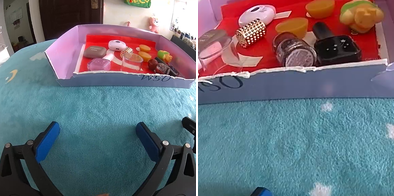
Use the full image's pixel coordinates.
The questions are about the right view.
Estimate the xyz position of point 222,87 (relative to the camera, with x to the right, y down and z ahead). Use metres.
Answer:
(-0.056, -0.010, 0.152)

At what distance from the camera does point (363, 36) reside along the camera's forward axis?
205 millimetres

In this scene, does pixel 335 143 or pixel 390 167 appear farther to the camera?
pixel 335 143

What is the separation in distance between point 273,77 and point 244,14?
0.186 metres

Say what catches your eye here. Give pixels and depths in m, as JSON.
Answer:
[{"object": "glitter jar", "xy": [293, 52], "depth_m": 0.163}, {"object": "black nail polish bottle", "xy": [335, 48], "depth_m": 0.162}]

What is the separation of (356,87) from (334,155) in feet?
0.154

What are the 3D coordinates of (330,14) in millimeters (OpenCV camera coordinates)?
(37, -108, 253)

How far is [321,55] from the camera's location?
16.0 cm

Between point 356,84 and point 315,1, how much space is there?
0.179m

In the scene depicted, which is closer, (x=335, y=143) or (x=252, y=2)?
(x=335, y=143)

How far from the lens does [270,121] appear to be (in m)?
0.153

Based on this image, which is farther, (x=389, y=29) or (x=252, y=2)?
(x=252, y=2)

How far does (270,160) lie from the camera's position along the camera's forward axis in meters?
0.129

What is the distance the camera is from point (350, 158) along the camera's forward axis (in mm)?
116

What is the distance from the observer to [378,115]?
13.4 cm

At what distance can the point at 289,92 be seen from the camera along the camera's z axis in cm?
15.2

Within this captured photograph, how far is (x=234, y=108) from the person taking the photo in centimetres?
17.3

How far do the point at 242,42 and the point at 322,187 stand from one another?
0.195 metres
